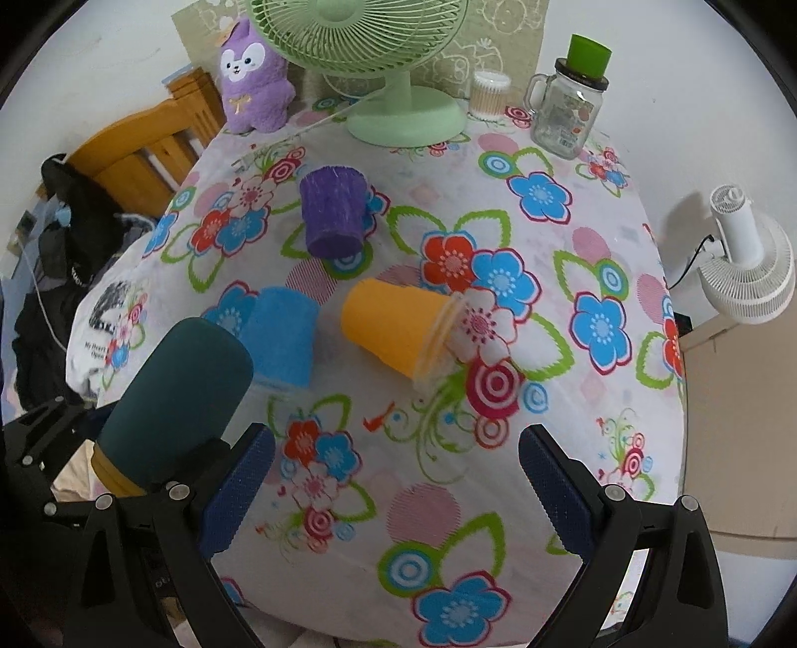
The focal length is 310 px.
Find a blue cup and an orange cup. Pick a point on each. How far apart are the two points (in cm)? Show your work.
Blue cup: at (284, 339), depth ≈ 22.1 cm
Orange cup: at (394, 329), depth ≈ 20.9 cm
Gap across the image ≈ 8.3 cm
Depth gap = 22.1 - 20.9 = 1.2 cm
Distance = √(gap across the image² + depth gap²) = √(8.3² + 1.2²) = 8.4 cm
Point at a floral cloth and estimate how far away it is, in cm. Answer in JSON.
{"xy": [548, 399], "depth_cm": 24.4}
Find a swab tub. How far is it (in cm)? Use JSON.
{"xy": [488, 95], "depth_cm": 32.5}
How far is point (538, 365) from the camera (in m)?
0.254
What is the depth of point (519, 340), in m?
0.262
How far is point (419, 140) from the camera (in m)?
0.346
